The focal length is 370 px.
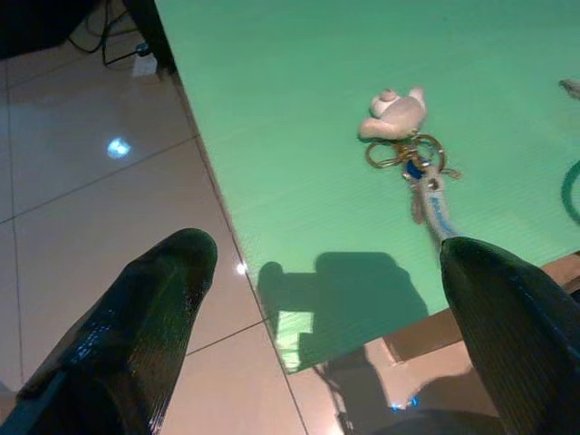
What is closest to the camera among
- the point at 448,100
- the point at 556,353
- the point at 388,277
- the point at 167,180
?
the point at 556,353

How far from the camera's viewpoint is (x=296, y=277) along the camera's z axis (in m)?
0.214

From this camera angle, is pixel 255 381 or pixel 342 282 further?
pixel 255 381

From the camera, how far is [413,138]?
23.6 cm

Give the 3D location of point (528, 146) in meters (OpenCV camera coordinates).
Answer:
(0.152, -0.047, 0.233)

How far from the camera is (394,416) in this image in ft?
2.189

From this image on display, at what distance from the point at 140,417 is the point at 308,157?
202 millimetres

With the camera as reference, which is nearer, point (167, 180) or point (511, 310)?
point (511, 310)

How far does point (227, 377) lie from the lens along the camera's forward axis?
72.0 cm

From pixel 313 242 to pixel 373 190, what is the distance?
0.051 meters

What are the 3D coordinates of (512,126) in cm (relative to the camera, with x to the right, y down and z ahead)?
(14.6, -6.1, 24.1)

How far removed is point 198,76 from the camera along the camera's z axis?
29.5cm

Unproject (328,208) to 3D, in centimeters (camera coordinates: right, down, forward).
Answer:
(2.2, -0.6, 23.0)

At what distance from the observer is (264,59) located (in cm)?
29.5

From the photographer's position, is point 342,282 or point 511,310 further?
point 342,282

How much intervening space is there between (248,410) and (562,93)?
68.8 centimetres

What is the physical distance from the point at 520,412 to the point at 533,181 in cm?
19.4

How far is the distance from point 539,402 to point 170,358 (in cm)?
7.0

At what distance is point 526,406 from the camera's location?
0.220 feet

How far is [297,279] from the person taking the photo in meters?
0.214

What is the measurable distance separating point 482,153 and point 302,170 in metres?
0.116

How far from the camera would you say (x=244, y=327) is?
2.472 feet

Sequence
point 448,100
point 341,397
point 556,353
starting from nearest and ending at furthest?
point 556,353 < point 448,100 < point 341,397
